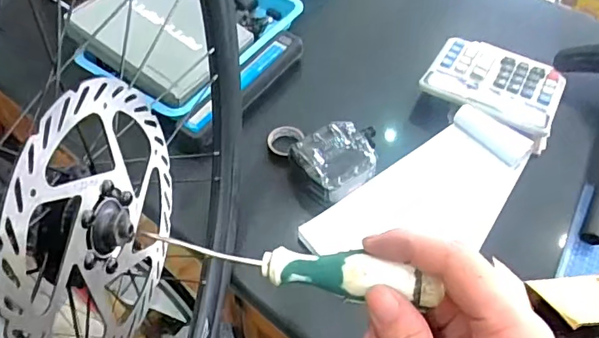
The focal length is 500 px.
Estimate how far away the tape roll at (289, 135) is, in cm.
70.7
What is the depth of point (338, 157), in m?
0.637
